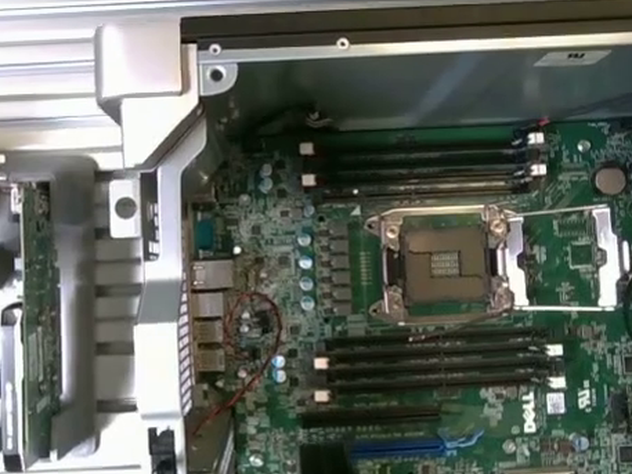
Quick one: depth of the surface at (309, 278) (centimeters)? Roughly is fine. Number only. 35
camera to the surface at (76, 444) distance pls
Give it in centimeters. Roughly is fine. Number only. 35
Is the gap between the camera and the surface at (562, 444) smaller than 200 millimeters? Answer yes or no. No
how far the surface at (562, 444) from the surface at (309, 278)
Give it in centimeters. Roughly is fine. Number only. 20
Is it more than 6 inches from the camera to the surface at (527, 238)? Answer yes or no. Yes
